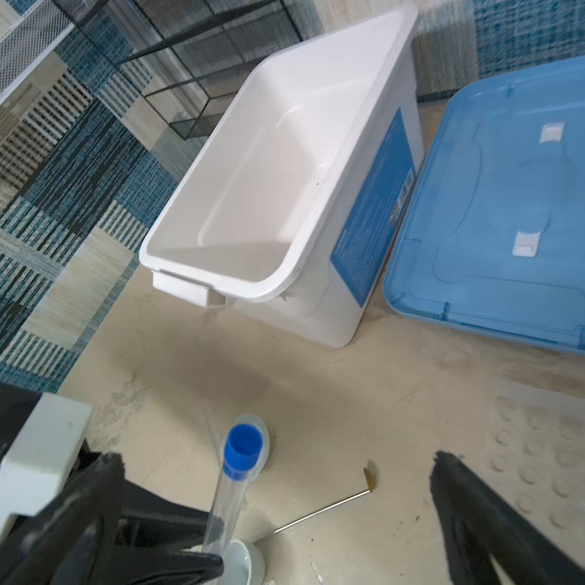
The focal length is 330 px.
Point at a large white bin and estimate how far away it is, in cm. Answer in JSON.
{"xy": [271, 234], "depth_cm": 51.0}
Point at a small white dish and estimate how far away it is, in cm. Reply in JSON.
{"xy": [245, 567], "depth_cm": 30.8}
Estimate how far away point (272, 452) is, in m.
0.368
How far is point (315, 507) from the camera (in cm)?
31.8
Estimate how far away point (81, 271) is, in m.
0.747
